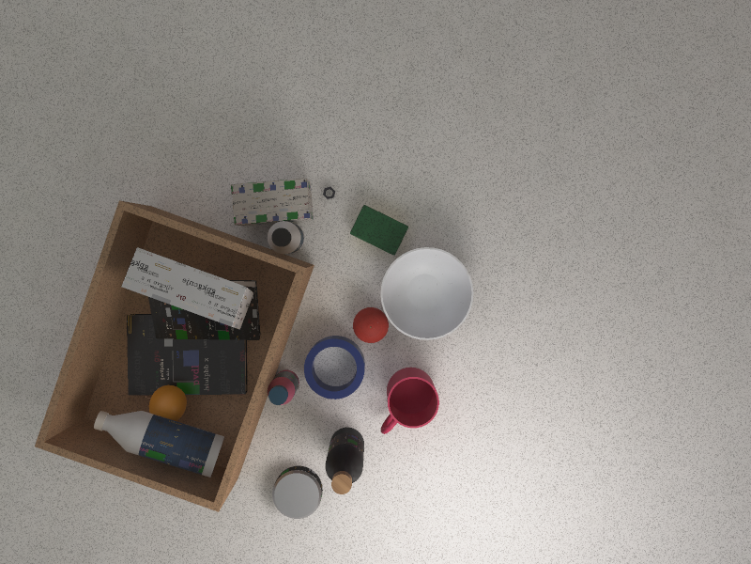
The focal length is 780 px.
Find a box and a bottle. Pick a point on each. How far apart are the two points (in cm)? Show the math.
Box: at (188, 288), depth ≈ 116.5 cm
Bottle: at (283, 387), depth ≈ 125.2 cm
Gap across the image ≈ 20.6 cm
Depth gap = 125.2 − 116.5 = 8.7 cm
Straight-line distance = √(gap across the image² + depth gap²) = √(20.6² + 8.7²) = 22.4 cm
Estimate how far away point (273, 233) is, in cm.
124.2
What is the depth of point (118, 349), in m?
1.36
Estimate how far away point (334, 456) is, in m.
1.22
